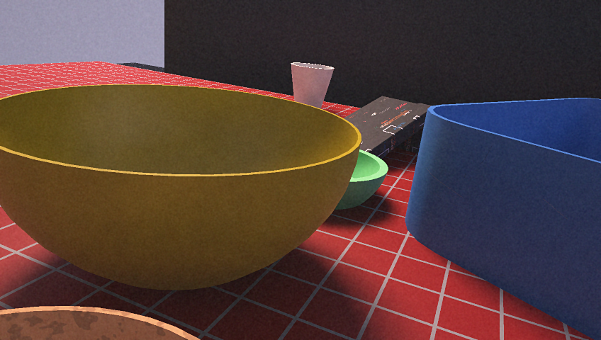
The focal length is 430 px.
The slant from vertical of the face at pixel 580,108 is 0 deg.
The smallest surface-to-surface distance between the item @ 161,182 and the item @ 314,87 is 0.29 m.
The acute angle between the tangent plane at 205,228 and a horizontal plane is 79 deg.
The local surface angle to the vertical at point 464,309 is 90 deg.
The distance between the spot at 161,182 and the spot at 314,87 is 0.43 m.
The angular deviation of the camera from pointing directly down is 71 deg.
